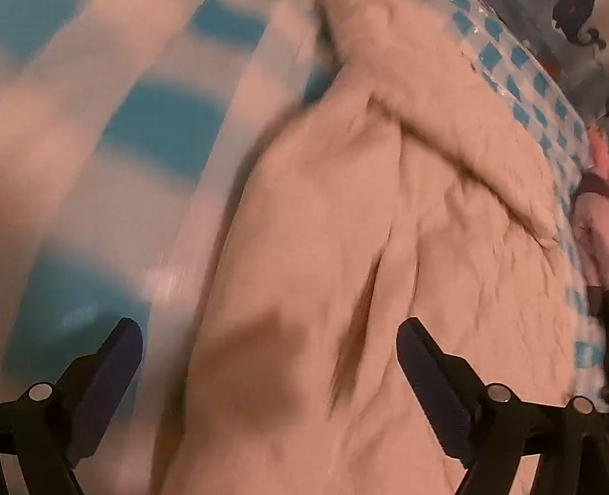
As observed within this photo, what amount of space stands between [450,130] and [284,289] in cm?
21.9

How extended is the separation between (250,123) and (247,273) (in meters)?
0.067

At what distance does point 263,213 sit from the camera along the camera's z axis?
140 mm

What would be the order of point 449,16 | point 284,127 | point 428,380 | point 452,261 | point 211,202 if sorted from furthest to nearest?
point 449,16
point 452,261
point 284,127
point 211,202
point 428,380

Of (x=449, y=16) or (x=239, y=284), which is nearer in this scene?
(x=239, y=284)

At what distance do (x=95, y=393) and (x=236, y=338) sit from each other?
0.062m

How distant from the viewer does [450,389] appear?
0.254 ft

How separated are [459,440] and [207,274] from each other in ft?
0.319

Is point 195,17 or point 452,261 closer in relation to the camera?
point 195,17

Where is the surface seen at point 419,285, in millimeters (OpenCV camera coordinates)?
(72, 24, 206)

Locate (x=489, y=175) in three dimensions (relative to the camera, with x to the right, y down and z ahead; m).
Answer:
(0.187, -0.068, 0.301)

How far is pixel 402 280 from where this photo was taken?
196mm

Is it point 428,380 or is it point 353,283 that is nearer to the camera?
point 428,380

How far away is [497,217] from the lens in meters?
0.293

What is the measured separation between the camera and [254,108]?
14.8 centimetres

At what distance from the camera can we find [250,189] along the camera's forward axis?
0.450 feet

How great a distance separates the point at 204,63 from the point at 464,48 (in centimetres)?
53.5

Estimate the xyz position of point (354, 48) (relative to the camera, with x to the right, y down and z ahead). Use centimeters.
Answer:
(4.1, -14.7, 22.3)

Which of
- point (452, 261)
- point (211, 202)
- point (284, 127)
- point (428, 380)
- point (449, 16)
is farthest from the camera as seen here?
point (449, 16)

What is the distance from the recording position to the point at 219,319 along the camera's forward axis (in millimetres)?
118

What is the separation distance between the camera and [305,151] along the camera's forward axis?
17.3 centimetres

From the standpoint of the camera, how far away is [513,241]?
11.97 inches

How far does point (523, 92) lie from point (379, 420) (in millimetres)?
725
